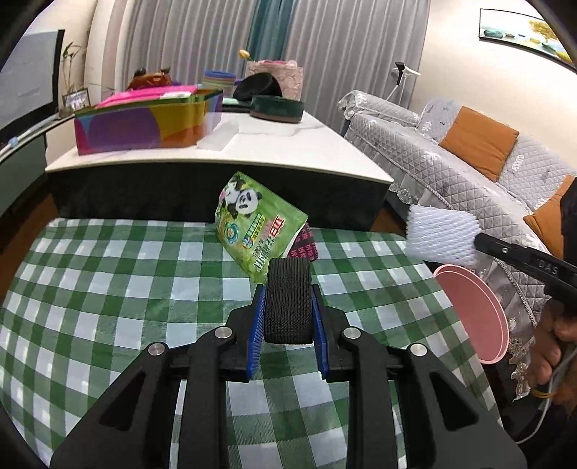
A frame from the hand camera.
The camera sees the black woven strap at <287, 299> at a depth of 11.0 cm.
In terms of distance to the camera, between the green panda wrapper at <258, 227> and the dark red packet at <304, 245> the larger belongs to the dark red packet.
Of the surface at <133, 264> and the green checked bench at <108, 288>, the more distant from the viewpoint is the surface at <133, 264>.
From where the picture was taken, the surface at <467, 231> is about 17.4 cm away.
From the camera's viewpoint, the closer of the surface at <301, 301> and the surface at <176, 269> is the surface at <301, 301>.
